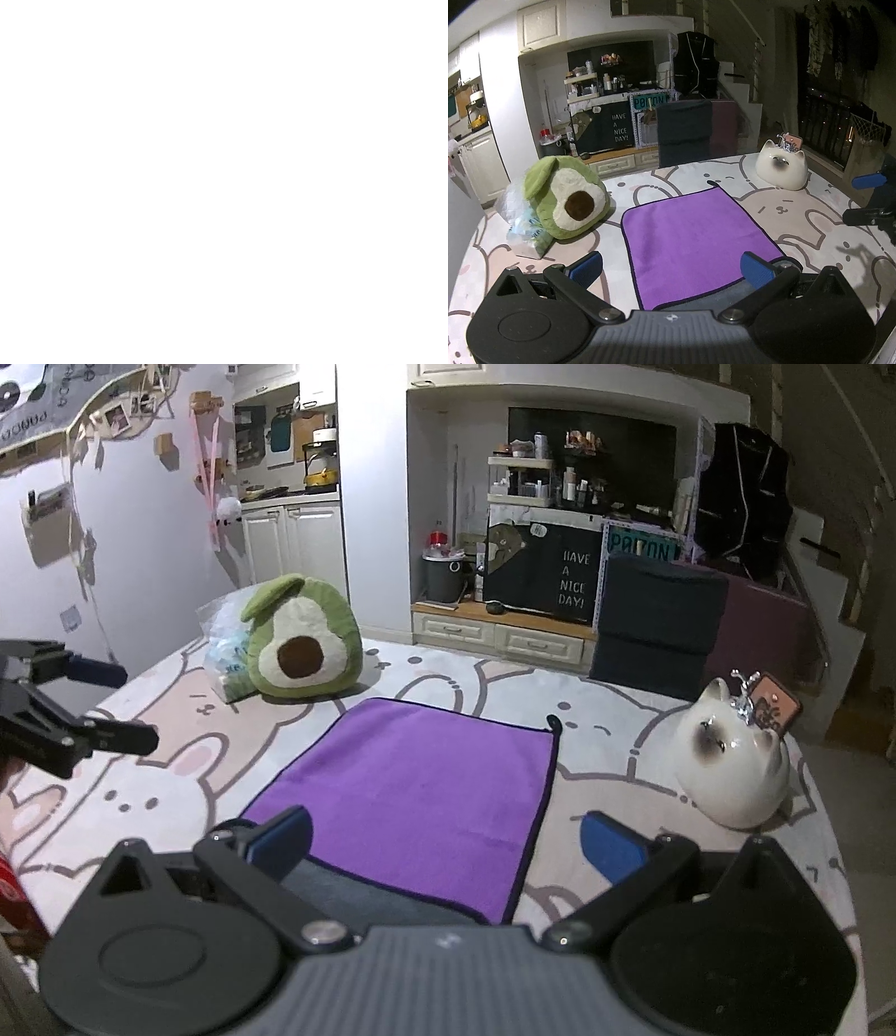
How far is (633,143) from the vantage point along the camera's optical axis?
2.138 meters

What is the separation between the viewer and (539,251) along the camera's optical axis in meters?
0.378

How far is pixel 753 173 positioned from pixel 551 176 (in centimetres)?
58.8

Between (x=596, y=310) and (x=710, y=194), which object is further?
(x=710, y=194)

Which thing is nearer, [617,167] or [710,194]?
[710,194]

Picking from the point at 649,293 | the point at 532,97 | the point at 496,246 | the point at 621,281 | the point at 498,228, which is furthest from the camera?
the point at 532,97

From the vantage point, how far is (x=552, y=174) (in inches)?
15.54

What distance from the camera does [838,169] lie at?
2.045 meters

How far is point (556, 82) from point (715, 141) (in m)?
1.887

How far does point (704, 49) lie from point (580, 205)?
200.7 cm

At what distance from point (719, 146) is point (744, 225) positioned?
6.022 ft

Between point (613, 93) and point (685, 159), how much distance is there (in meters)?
1.091

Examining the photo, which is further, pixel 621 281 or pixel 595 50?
pixel 595 50

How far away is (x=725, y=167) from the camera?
0.680 m

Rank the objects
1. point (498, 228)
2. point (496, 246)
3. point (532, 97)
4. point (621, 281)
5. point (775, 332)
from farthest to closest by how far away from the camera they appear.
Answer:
point (532, 97) > point (498, 228) > point (496, 246) > point (621, 281) > point (775, 332)

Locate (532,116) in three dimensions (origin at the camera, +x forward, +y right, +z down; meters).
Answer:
(1.616, -1.385, -0.874)

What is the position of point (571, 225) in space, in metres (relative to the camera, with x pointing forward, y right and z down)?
(0.410, -0.211, 0.045)

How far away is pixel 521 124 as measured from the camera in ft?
4.987

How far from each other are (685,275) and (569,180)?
31.1 cm

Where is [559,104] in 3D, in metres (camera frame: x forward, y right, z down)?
(1.945, -1.264, -1.146)

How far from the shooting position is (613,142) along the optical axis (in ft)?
6.798

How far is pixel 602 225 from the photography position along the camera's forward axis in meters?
0.473

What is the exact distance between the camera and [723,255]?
0.388 m
